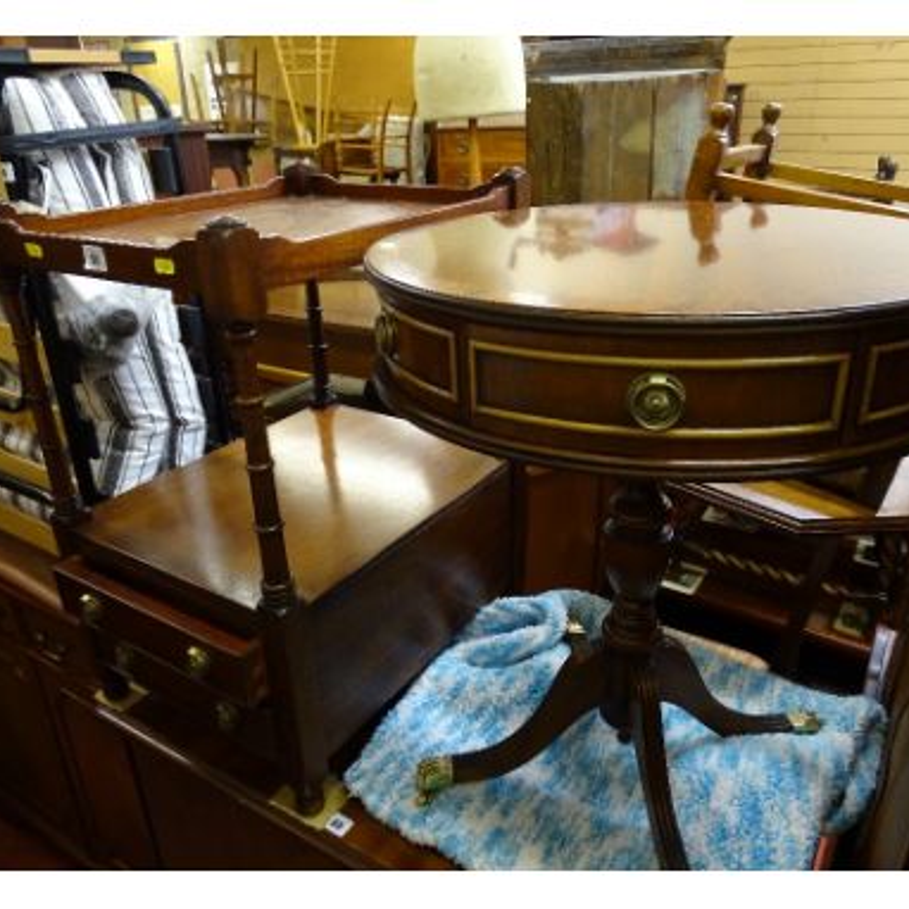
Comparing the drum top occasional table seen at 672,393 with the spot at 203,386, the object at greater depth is the spot at 203,386.
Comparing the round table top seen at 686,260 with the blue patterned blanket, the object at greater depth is the blue patterned blanket.
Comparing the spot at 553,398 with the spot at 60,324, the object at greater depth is the spot at 60,324.
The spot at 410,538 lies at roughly 113.1 cm from the camera.
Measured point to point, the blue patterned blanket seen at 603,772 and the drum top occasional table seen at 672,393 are 53.4 cm apart.
